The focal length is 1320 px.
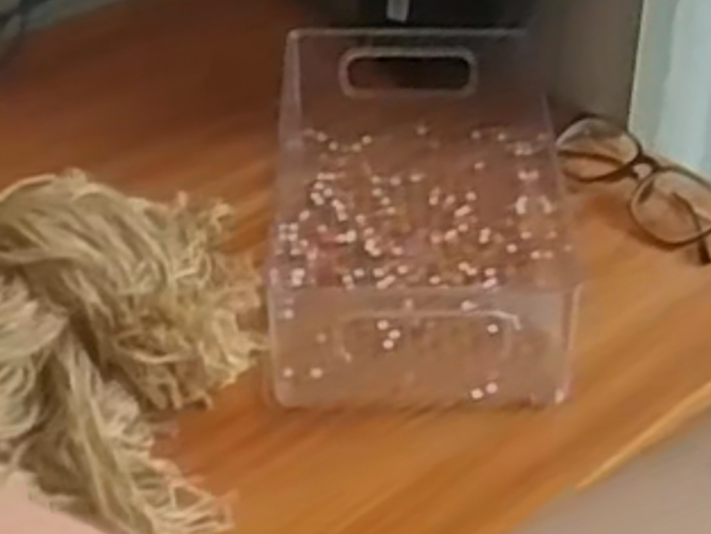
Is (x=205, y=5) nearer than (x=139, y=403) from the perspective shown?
No

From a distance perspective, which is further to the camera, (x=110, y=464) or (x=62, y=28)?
(x=62, y=28)

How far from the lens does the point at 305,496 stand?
0.629 meters

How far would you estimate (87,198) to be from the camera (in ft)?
2.043

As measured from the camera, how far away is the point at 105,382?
2.047 ft

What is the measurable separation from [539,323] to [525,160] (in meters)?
0.160

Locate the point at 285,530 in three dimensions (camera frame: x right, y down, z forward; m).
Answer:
(-0.033, 0.124, 0.629)

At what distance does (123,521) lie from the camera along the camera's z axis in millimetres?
581

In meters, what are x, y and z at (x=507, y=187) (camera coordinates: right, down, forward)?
(0.092, -0.048, 0.800)

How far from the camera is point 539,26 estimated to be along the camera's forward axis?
80.9 cm

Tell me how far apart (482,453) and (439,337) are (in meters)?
0.084

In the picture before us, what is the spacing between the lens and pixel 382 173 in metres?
0.817

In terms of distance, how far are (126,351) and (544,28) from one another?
34.7 centimetres

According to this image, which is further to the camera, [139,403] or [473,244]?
[473,244]

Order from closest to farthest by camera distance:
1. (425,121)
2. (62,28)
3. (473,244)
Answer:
(473,244) → (425,121) → (62,28)

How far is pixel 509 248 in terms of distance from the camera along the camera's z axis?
747 millimetres

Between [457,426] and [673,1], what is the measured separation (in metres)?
0.339

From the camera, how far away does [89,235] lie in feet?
2.005

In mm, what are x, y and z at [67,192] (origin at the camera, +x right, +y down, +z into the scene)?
(-133, -35, 621)

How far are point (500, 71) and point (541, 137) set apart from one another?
0.049 metres

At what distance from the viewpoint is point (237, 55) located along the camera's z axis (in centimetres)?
94.8

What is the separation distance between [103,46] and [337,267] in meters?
0.327

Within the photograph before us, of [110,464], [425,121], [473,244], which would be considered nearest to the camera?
[110,464]
